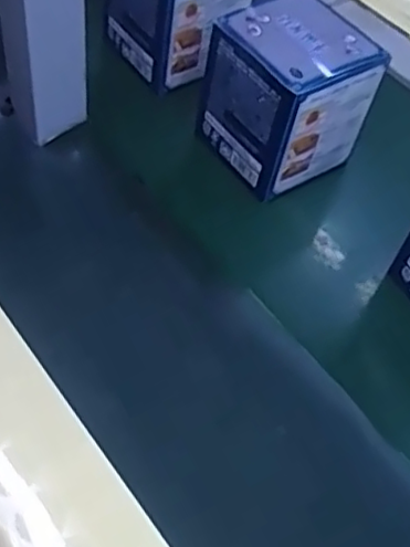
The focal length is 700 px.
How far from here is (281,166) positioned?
45.7 centimetres

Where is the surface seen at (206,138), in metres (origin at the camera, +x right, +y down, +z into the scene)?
(0.000, -0.097, 0.504)

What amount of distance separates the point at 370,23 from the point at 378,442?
1.295ft

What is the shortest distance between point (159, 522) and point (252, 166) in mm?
239

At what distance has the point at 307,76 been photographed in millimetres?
419

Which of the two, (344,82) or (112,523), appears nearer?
(112,523)

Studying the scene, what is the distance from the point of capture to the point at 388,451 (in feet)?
1.246

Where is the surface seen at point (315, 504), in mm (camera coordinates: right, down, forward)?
(55, 116, 355)

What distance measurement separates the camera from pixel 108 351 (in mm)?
396

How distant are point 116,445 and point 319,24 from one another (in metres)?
0.286

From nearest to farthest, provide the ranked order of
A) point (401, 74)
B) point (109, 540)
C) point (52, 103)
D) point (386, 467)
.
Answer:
point (109, 540) → point (386, 467) → point (52, 103) → point (401, 74)

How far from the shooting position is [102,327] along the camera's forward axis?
0.406 meters

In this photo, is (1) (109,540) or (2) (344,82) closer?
(1) (109,540)

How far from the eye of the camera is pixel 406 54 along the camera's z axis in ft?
1.952

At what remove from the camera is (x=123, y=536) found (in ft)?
1.088

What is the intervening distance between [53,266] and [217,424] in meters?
0.144

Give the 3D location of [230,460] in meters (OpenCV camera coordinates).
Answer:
(0.013, 0.097, 0.364)

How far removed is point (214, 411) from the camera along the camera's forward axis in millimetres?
376

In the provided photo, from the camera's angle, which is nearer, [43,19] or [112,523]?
[112,523]

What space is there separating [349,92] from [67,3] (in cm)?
18.3

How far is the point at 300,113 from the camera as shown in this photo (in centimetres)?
42.6

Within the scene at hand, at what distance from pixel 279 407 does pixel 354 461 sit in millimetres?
47

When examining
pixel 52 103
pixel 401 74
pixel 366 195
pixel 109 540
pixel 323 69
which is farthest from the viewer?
pixel 366 195
